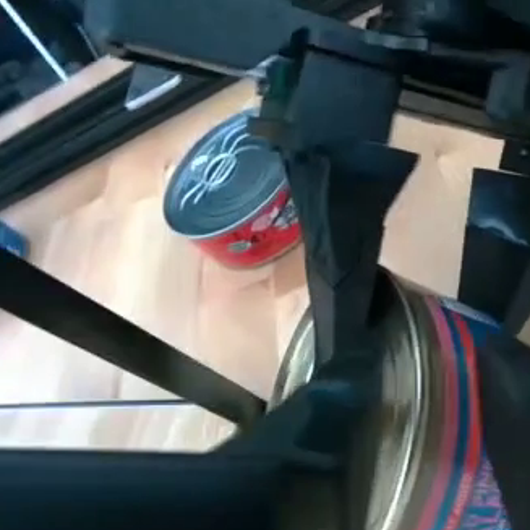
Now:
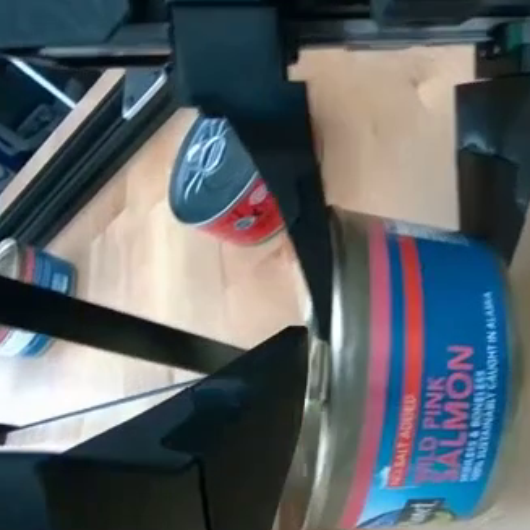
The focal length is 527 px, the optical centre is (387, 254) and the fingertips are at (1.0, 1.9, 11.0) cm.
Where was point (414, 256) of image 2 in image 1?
[468, 335]
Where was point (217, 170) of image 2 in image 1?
[222, 187]
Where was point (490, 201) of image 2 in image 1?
[514, 287]
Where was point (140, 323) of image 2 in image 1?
[124, 325]
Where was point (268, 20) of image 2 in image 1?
[385, 84]
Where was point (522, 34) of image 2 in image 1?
out of view
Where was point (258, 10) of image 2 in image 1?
[379, 73]
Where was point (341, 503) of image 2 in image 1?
out of view
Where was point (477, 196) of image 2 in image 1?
[499, 279]
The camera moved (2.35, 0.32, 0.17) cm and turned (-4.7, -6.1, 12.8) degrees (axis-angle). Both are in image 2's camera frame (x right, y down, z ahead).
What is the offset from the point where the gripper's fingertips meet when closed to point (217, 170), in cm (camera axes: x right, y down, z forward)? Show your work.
In image 1: (222, 187)
Lens distortion: small
Without the rotation = (222, 187) rotated by (4.7, 6.1, -12.8) degrees = (265, 177)
Disparity in x = 265 - 217 = 48 px
Pixels from centre = 265 - 387 = -122 px
Depth = (focal length * move right - pixels from centre * move ahead) / disparity = (527 * 2.35 - (-122) * 0.17) / 48 = (1238.45 - (-20.74)) / 48 = 1259.19 / 48 = 26.2 cm
Right of the camera = (x - centre x) * depth / focal length = (217 - 387) * 26.2 / 527 = -8.5 cm
Down from the camera = (y - centre y) * depth / focal length = (170 - 254) * 26.2 / 527 = -4.2 cm
Offset = (right, down, depth) - fingertips = (-8.5, -4.2, 26.2) - (1.0, 1.9, 11.0) = (-9.5, -6.1, 15.2) cm
Between the fingers? no
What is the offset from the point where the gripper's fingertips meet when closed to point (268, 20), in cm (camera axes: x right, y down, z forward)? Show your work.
In image 1: (385, 84)
Lens distortion: small
Without the rotation = (385, 84) rotated by (4.7, 6.1, -12.8) degrees = (398, 33)
Disparity in x = 398 - 268 = 130 px
Pixels from centre = 398 - 387 = 11 px
Depth = (focal length * move right - pixels from centre * move ahead) / disparity = (527 * 2.35 - 11 * 0.17) / 130 = (1238.45 - 1.87) / 130 = 1236.58 / 130 = 9.5 cm
Right of the camera = (x - centre x) * depth / focal length = (268 - 387) * 9.5 / 527 = -2.1 cm
Down from the camera = (y - centre y) * depth / focal length = (20 - 254) * 9.5 / 527 = -4.2 cm
Offset = (right, down, depth) - fingertips = (-2.1, -4.2, 9.5) - (1.0, 1.9, 11.0) = (-3.1, -6.1, -1.5) cm
Between the fingers? no
